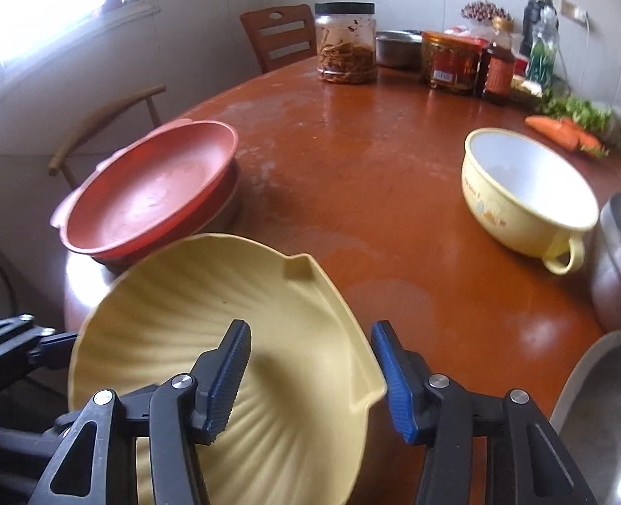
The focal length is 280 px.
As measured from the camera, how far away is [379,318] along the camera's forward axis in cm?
14.1

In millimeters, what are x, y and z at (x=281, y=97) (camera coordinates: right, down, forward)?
(-42, -221, 360)

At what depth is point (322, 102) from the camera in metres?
0.33

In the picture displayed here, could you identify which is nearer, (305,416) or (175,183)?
(305,416)

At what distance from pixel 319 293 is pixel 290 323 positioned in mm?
20

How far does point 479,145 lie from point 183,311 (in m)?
0.23

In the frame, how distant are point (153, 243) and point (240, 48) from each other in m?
1.36

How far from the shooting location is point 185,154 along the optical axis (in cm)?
22.3

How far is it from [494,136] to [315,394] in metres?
0.22

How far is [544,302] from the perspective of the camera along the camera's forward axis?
0.13 meters

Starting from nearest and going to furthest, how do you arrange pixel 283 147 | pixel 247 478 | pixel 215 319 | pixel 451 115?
pixel 247 478, pixel 215 319, pixel 283 147, pixel 451 115

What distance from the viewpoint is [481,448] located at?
0.297ft

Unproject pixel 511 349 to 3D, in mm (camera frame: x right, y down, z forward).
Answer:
(109, 53, 118)

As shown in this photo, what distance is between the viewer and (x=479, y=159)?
17.7cm

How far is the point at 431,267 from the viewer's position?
15.7cm

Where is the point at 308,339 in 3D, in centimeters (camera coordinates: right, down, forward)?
(-0.1, 4.0, 12.7)

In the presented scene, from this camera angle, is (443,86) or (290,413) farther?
(443,86)

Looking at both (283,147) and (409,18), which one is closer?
(283,147)

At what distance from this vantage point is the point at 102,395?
62 mm

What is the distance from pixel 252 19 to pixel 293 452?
1230 mm

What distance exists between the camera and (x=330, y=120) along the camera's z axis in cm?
29.1

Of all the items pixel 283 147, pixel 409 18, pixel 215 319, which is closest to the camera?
pixel 215 319
